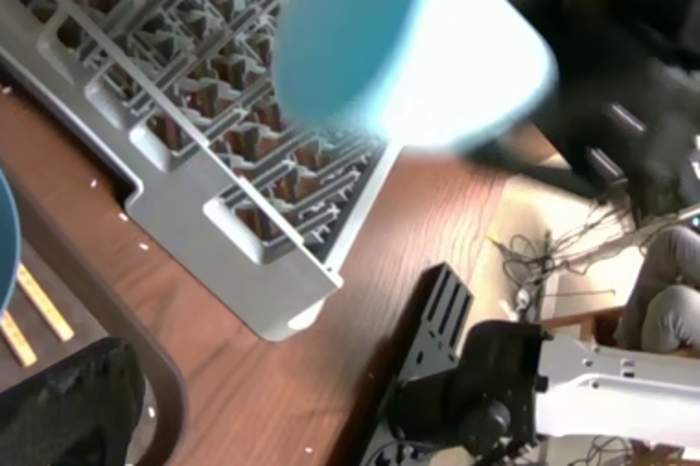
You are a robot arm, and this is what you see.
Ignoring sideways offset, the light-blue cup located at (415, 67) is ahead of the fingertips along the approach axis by 9.6 centimeters.
